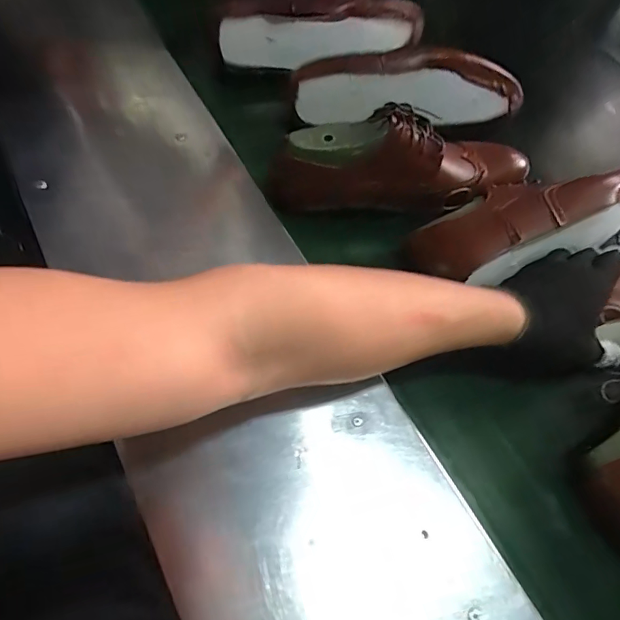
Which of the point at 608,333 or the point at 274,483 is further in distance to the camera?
the point at 608,333

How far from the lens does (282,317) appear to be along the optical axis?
10.08 inches

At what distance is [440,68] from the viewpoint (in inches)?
20.72

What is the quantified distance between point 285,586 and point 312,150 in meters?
0.38

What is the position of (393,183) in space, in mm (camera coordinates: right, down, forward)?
(86, -131, 486)

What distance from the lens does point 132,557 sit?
1.167 ft

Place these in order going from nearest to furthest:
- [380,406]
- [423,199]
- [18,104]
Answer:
[380,406], [423,199], [18,104]

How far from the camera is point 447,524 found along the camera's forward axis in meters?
0.36

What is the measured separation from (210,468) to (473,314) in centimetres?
22.9

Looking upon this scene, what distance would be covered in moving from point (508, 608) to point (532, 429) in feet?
0.54

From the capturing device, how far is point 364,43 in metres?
0.61

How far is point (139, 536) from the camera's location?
36.2cm

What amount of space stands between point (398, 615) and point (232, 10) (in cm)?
65.0

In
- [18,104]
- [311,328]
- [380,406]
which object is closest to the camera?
[311,328]

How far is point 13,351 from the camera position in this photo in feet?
0.65

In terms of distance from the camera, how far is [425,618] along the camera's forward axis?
1.087 ft

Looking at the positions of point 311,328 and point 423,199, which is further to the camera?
point 423,199

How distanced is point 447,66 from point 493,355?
0.33 m

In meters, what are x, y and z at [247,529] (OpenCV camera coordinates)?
(-0.047, 0.164, 0.350)

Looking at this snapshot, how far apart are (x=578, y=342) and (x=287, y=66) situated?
48.2 centimetres

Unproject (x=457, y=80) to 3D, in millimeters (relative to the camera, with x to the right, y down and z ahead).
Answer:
(168, -262, 536)

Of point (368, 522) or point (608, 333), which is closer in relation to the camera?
point (368, 522)

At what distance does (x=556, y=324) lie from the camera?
40.6 centimetres
